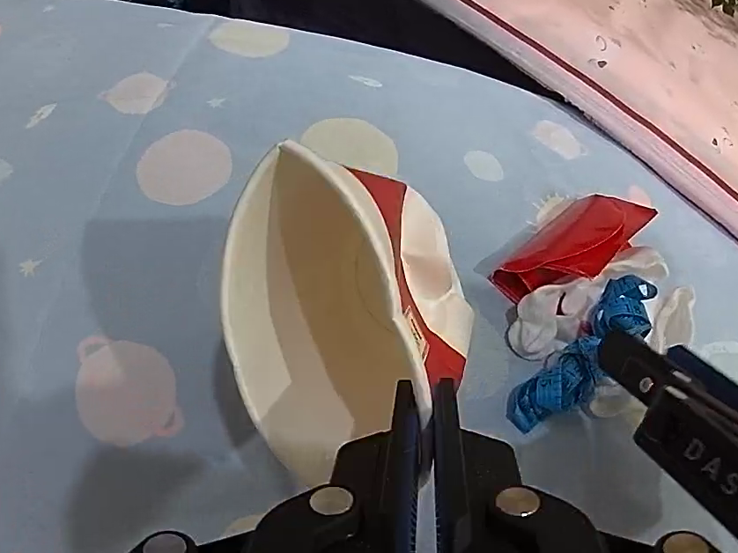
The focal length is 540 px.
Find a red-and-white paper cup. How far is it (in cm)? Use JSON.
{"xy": [343, 291], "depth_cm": 13.6}
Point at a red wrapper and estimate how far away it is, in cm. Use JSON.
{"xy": [582, 240], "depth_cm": 25.2}
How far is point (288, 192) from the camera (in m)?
0.131
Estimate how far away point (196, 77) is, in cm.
27.1
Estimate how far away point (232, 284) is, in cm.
14.0
